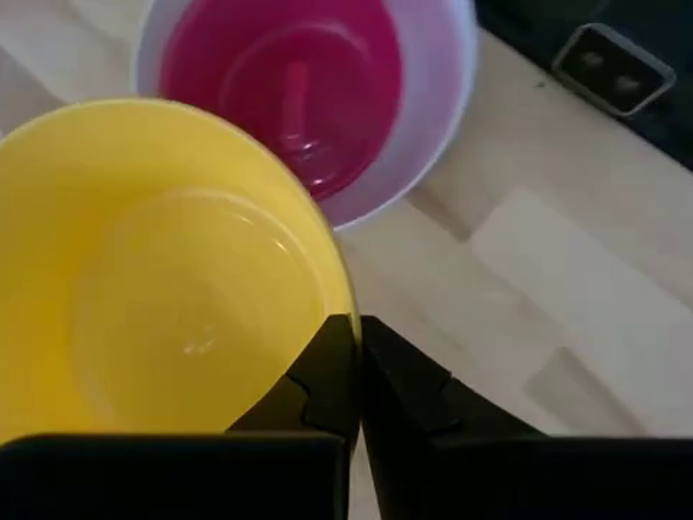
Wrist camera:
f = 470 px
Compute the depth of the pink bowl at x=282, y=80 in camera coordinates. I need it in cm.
about 25.8 centimetres
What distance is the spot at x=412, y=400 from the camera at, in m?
about 0.068 metres
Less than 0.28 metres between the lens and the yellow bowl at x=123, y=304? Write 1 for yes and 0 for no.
1
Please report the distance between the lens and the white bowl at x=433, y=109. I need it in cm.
about 20.5 centimetres
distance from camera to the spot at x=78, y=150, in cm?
about 12.0 centimetres
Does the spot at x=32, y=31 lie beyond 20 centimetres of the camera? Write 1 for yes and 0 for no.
1
